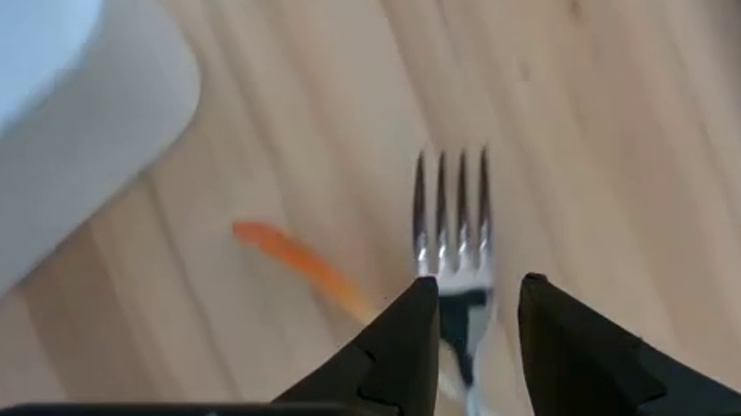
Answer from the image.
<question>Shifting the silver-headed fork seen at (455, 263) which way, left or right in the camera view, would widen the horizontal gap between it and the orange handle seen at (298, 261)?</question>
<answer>right</answer>
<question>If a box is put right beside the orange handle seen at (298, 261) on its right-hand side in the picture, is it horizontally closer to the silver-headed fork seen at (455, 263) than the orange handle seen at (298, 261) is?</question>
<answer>yes</answer>
